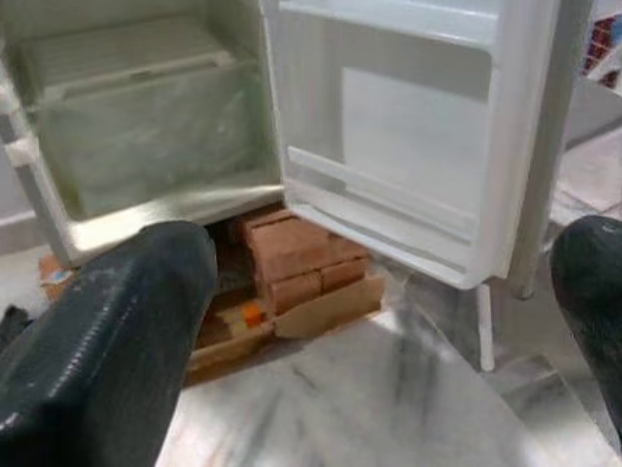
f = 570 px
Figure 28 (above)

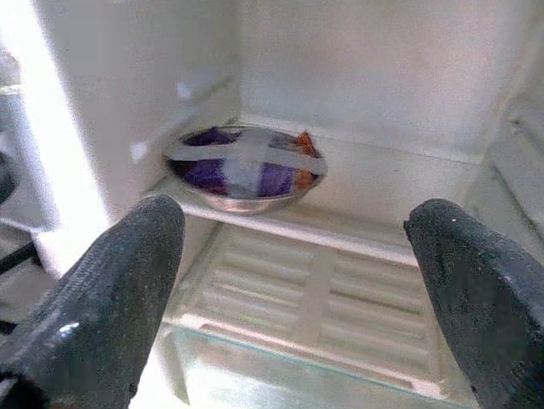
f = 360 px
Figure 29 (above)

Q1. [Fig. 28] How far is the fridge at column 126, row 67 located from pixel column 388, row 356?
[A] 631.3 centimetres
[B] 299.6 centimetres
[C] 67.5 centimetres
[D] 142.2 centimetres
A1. [C] 67.5 centimetres

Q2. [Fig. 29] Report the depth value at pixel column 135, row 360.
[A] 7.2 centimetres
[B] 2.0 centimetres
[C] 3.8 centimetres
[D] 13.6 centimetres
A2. [A] 7.2 centimetres

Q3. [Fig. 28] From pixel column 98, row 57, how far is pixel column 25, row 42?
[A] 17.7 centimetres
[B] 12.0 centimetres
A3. [A] 17.7 centimetres

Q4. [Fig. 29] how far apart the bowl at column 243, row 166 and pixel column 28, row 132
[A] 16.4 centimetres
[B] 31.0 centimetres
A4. [A] 16.4 centimetres

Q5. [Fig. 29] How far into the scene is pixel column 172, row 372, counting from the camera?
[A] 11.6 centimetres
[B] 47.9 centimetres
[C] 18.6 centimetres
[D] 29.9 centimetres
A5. [B] 47.9 centimetres

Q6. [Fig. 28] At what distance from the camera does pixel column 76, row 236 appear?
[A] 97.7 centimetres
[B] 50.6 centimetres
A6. [A] 97.7 centimetres

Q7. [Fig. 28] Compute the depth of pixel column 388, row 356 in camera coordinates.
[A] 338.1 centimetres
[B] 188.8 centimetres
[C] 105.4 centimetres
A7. [C] 105.4 centimetres

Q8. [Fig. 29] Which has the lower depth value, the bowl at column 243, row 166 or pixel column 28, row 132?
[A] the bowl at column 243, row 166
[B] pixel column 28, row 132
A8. [B] pixel column 28, row 132

